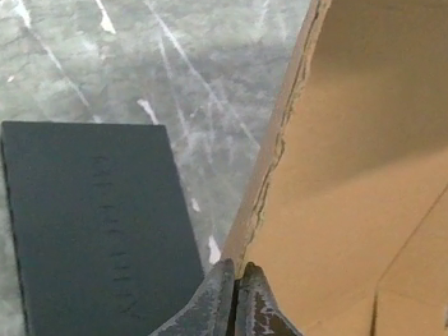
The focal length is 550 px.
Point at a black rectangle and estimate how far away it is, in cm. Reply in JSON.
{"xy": [109, 262], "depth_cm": 30.2}
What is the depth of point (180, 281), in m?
0.318
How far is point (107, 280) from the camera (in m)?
0.298
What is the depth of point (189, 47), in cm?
44.2
